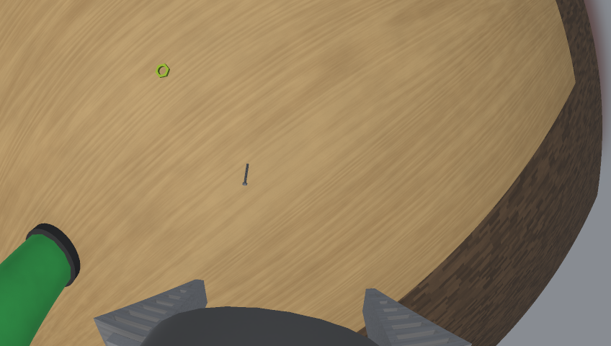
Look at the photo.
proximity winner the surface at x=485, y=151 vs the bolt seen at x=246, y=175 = The bolt seen at x=246, y=175
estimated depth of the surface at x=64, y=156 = 21.2cm
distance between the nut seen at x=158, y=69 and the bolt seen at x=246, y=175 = 14.5cm
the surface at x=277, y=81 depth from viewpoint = 26.2cm
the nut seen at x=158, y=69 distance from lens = 22.2cm
